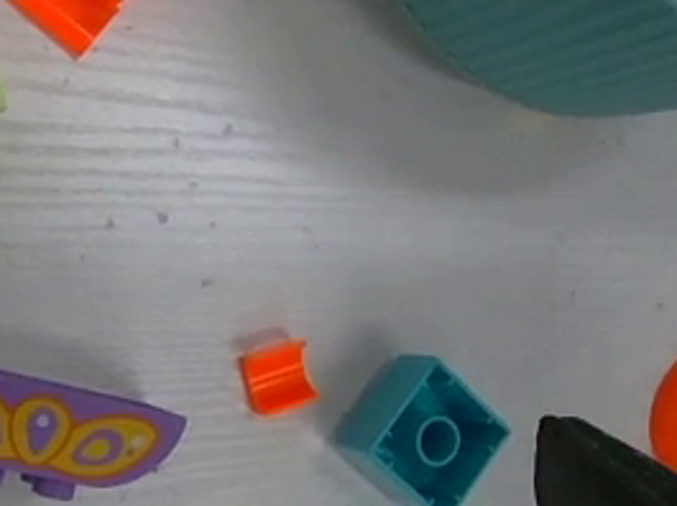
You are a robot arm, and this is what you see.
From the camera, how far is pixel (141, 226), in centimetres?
24.9 centimetres
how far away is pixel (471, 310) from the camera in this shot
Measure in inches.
11.5 inches
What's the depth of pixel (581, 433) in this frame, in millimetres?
133 millimetres
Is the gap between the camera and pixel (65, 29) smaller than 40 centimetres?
yes
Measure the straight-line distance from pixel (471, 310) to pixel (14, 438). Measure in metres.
0.140 metres
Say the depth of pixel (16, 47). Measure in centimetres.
23.7 centimetres
